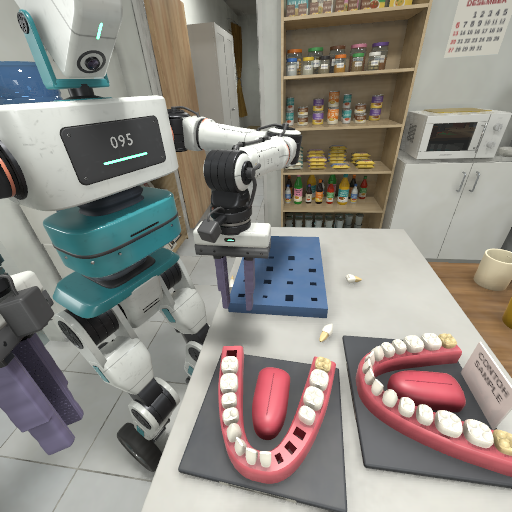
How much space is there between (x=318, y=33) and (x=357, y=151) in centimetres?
83.9

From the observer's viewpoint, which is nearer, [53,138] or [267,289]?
[53,138]

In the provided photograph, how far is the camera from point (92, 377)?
1.417 metres

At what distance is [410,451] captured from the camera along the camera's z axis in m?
0.397

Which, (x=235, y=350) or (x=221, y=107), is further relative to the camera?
(x=221, y=107)

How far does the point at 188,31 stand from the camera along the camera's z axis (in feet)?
8.922

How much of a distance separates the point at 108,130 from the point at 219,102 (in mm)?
2974

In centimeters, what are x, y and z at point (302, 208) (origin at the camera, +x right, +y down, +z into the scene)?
(37.9, -38.7, 215.0)

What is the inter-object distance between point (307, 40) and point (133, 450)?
97.67 inches

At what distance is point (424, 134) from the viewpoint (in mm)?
1664

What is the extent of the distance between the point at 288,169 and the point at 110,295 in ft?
5.466

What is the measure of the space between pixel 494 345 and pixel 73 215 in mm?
988

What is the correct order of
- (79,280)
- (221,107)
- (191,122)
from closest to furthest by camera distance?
(191,122)
(79,280)
(221,107)

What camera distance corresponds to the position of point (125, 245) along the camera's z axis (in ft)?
1.917

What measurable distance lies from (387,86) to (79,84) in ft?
6.779

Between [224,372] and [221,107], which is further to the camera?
[221,107]

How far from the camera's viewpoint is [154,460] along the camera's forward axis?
966mm

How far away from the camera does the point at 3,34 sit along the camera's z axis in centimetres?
123.4

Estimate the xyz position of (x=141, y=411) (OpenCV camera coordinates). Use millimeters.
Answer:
(-339, 460, 780)

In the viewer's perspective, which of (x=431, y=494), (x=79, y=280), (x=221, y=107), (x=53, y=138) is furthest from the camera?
(x=221, y=107)

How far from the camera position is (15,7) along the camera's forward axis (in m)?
1.282

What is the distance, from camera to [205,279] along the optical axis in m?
2.104

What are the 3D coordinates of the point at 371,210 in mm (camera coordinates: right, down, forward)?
(897, -353, 2047)
